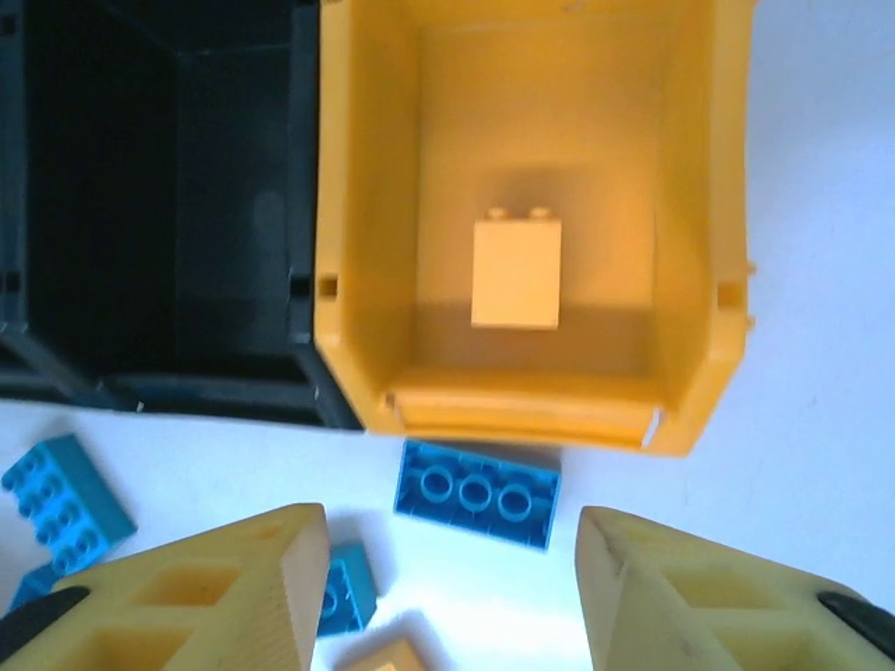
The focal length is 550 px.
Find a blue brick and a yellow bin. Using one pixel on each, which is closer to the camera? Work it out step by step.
Blue brick: pixel (478, 492), depth ≈ 22.2 cm
Yellow bin: pixel (365, 210), depth ≈ 17.9 cm
Depths: 17.9 < 22.2
Answer: yellow bin
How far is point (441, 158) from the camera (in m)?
0.235
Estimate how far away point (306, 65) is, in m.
0.164
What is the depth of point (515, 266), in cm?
19.8
